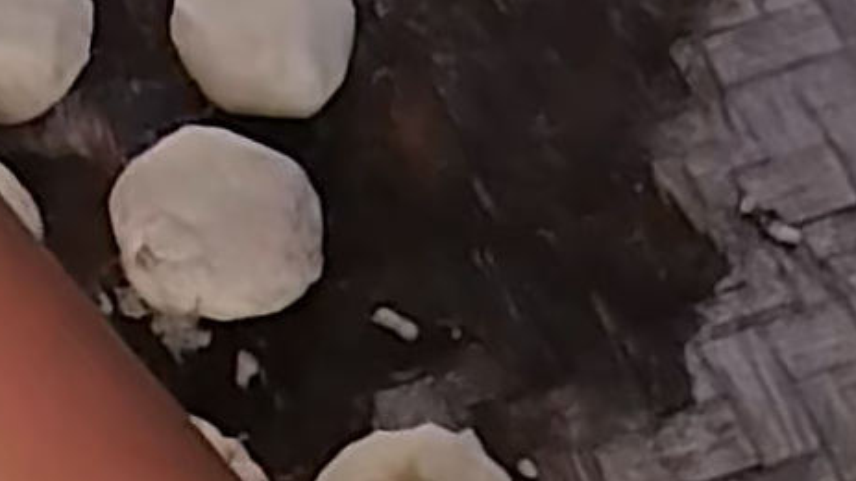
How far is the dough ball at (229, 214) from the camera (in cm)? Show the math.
Edges: (110, 225), (323, 225)
Actual span ≈ 8.4 cm
Span in the image = 323 - 110 = 213 px
Focal length ≈ 1390 px
Depth = focal length * actual span / span in the image = 1390 * 8.4 / 213 = 54.8 cm
